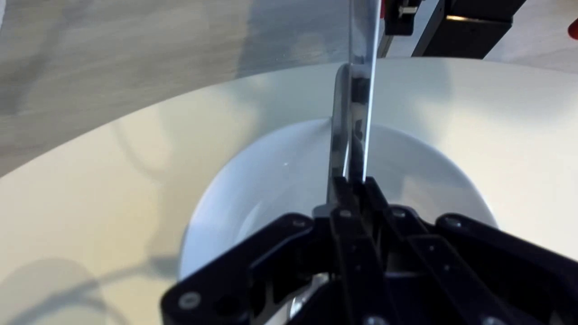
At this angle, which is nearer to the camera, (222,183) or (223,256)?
(223,256)

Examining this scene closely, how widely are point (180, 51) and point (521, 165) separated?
113.6cm

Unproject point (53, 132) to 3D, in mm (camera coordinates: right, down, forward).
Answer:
(-784, -103, 1094)

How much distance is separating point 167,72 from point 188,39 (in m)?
0.142

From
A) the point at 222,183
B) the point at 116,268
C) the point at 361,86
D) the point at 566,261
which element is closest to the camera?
the point at 566,261

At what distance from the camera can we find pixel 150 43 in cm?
116.7

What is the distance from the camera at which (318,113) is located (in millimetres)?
256

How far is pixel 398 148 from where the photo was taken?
20.3 centimetres

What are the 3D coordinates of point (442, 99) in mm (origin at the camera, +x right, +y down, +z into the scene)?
(115, -49, 253)

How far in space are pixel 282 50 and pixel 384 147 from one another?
1.002 m

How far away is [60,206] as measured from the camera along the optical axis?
0.811ft

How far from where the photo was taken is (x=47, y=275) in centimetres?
23.5

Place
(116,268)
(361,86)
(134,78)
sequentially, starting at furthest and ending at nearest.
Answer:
(134,78)
(116,268)
(361,86)

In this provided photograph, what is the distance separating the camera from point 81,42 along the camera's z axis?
118.2cm

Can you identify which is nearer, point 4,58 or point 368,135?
point 368,135

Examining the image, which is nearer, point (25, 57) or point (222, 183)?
point (222, 183)

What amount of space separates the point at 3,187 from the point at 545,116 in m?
0.412

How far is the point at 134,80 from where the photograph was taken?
113.0 cm

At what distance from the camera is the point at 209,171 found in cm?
24.8

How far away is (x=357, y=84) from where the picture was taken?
0.153 metres

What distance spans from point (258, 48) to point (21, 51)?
852 millimetres

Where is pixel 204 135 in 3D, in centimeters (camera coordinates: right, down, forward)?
(-6.7, -2.2, 25.6)

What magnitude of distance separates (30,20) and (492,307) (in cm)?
162.3
